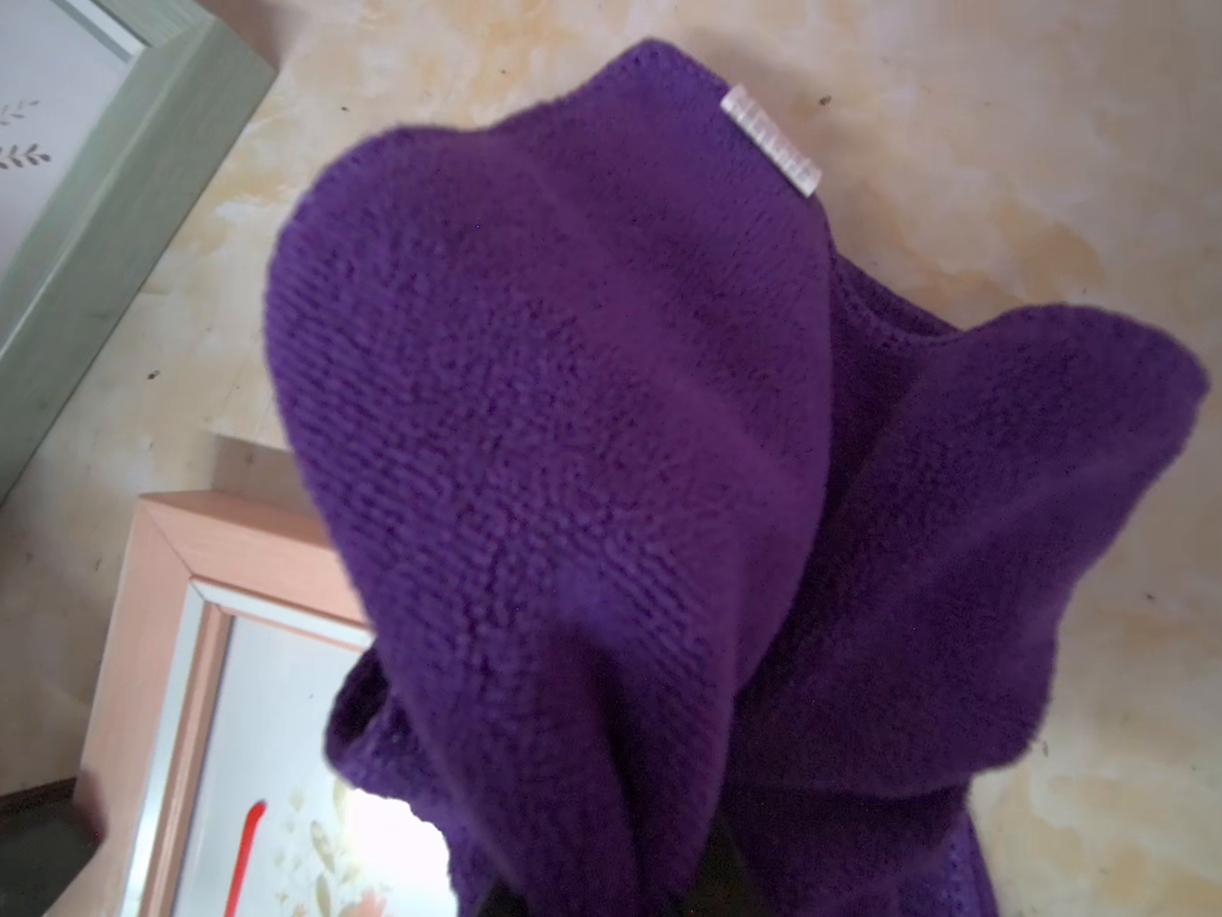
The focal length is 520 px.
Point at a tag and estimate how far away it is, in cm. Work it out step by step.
Location: (799, 170)
Opposite edges: (727, 92), (816, 186)
Apparent size = sqrt((816 - 727)^2 + (186 - 92)^2) = 129 px
Physical size: about 2.6 cm
Depth = focal length * physical size / apparent size = 520 * 2.6 / 129 = 10.5 cm
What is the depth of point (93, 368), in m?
0.162
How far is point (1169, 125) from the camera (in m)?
0.122
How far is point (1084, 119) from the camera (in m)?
0.124
